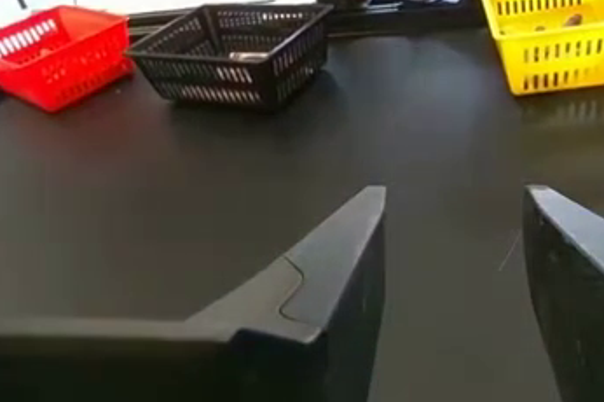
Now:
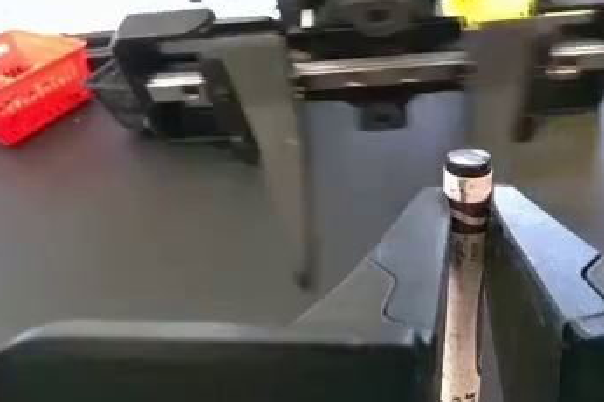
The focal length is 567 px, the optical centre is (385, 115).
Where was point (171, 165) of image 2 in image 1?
[208, 133]
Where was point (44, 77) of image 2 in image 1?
[88, 48]
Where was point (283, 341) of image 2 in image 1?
on the gripper
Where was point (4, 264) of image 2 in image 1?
[47, 218]
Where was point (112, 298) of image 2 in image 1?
[150, 249]
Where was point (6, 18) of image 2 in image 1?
hidden
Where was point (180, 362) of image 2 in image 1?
on the gripper
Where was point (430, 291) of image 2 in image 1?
on the gripper
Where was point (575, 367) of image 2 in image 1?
on the gripper
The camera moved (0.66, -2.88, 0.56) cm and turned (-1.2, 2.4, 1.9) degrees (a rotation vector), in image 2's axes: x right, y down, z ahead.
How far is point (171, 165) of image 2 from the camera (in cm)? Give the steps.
In image 1: (208, 133)
Lens distortion: small
Without the rotation = (208, 133) rotated by (1.2, -2.4, -1.9) degrees = (182, 128)
Disparity in y = 128 − 165 = -37 px
Pixels from centre = 128 − 115 = 13 px
Depth = (focal length × move down − pixels from centre × move ahead) ÷ disparity = (567 × (-2.88) − 13 × 0.56) ÷ (-37) = (-1632.96 − 7.28) ÷ (-37) = -1640.24 ÷ (-37) = 44.3 cm
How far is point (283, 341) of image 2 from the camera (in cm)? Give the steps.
In image 1: it moves with the camera, so can't triangulate
Depth by eye ≈ 3.4 cm
